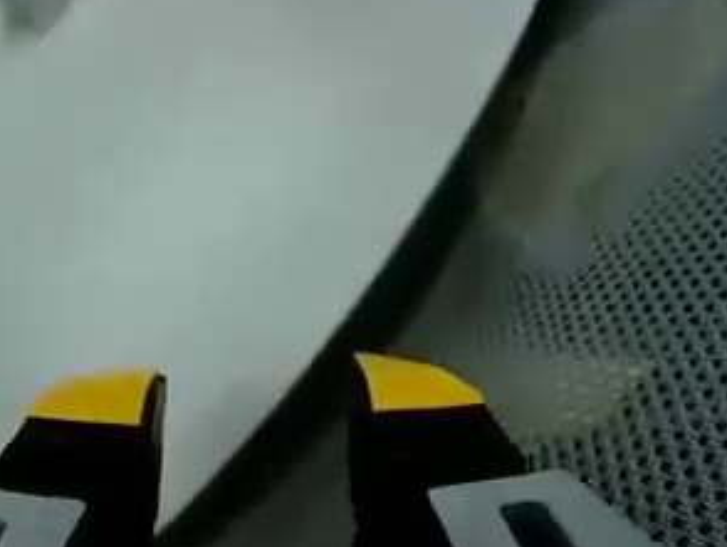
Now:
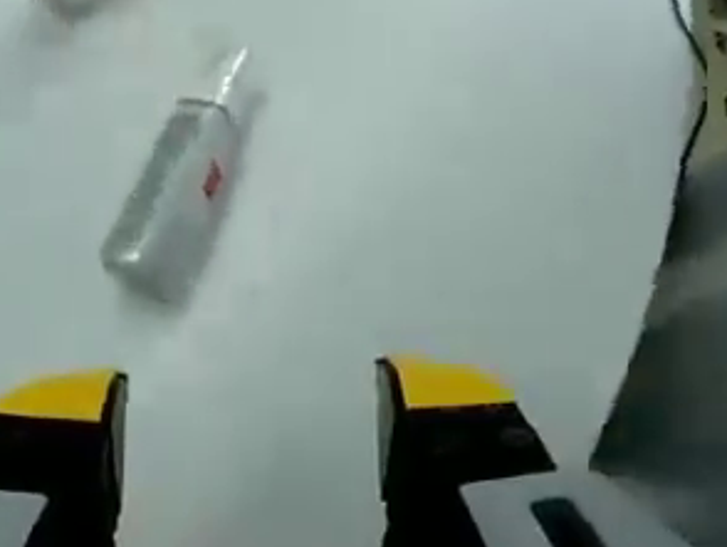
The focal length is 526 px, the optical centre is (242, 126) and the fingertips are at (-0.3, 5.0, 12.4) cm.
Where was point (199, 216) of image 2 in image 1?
out of view
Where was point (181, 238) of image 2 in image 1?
out of view
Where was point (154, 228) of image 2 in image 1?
out of view
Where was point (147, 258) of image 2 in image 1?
out of view
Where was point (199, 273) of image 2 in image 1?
[68, 7]
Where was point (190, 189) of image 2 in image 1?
out of view
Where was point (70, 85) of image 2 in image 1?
out of view
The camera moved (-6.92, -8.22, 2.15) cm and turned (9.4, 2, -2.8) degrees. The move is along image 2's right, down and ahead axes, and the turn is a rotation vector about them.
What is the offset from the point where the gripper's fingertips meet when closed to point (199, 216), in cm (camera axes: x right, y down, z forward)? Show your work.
Same point in image 1: out of view, so can't triangulate
Estimated depth ≈ 21.3 cm
Right of the camera = (x − centre x) × depth ÷ focal length = (199 − 242) × 21.3 ÷ 526 = -1.7 cm
Down from the camera = (y − centre y) × depth ÷ focal length = (216 − 126) × 21.3 ÷ 526 = 3.6 cm
Offset = (right, down, depth) − fingertips = (-1.7, 3.6, 21.3) − (-0.3, 5.0, 12.4) = (-1.4, -1.4, 8.9) cm
Would closing now pinch that exact spot? no
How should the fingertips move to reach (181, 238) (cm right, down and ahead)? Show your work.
Same point in image 1: out of view, so can't triangulate
Estimated depth ≈ 20.4 cm
Right of the camera = (x − centre x) × depth ÷ focal length = (181 − 242) × 20.4 ÷ 526 = -2.4 cm
Down from the camera = (y − centre y) × depth ÷ focal length = (238 − 126) × 20.4 ÷ 526 = 4.3 cm
Offset = (right, down, depth) − fingertips = (-2.4, 4.3, 20.4) − (-0.3, 5.0, 12.4) = (-2.1, -0.7, 8.0) cm
Would closing now pinch that exact spot? no
